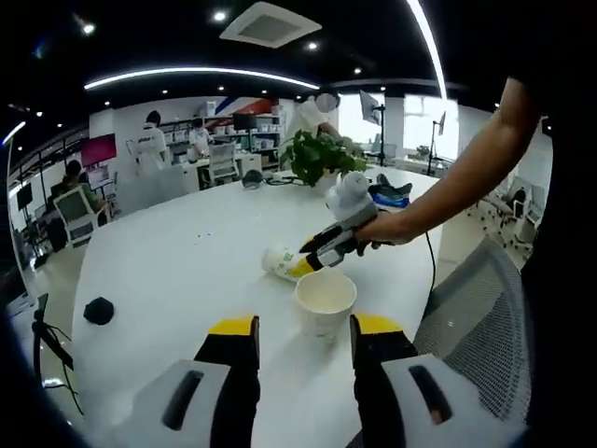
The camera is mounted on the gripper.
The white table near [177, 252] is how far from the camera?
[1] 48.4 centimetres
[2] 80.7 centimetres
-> 1
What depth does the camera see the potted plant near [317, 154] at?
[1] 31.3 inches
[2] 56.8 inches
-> 1
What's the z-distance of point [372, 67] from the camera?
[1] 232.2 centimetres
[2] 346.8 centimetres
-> 2
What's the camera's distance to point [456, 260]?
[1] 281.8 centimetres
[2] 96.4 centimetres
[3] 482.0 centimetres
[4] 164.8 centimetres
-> 4
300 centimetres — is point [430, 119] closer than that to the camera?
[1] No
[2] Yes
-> 1
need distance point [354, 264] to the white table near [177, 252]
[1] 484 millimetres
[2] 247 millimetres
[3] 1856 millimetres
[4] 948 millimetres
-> 1
